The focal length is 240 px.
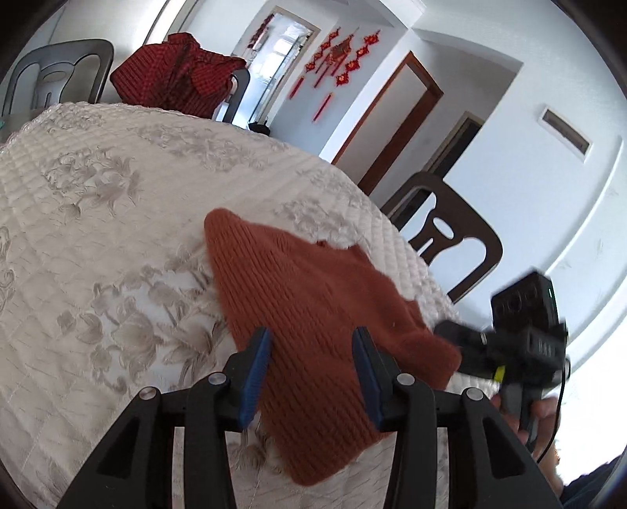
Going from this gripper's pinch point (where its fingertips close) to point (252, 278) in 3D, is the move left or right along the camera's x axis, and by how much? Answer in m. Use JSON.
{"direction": "left", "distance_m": 0.037}

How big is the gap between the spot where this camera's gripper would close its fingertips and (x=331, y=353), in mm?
19

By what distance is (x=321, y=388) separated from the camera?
4.51 inches

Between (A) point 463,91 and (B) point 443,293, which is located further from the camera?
(A) point 463,91

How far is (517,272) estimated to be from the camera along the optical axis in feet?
3.290

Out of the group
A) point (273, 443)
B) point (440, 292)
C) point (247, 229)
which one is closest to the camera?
point (273, 443)

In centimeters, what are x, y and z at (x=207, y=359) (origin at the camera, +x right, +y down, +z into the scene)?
(-6.2, 5.6, 13.1)

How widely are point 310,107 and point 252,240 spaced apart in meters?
2.796

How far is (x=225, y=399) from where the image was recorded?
0.224 ft

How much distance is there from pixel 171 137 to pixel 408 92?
2871mm

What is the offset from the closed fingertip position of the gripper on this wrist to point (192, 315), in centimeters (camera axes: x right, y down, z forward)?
(-7.7, -0.4, 1.4)

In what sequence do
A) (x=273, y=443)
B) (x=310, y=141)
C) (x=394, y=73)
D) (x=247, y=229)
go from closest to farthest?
(x=273, y=443)
(x=247, y=229)
(x=394, y=73)
(x=310, y=141)

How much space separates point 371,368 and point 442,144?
9.843 ft

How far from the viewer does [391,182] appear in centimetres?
279.0

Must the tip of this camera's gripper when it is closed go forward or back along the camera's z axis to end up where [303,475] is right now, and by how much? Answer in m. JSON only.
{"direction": "back", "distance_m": 0.040}

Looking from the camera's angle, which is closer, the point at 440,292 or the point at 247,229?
the point at 247,229

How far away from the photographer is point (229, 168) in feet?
1.053

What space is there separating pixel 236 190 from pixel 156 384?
0.247m

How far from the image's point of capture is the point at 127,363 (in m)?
0.099

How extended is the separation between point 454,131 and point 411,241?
7.974 feet

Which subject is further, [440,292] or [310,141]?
[310,141]

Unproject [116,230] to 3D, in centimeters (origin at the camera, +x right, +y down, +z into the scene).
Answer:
(-15.7, -3.1, 14.8)

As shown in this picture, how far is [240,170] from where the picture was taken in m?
0.333

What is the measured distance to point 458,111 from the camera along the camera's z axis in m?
1.943

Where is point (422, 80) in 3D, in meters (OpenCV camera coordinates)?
(1.316, -2.192, 1.922)

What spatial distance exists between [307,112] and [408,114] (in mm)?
1252

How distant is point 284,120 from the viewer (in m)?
2.690
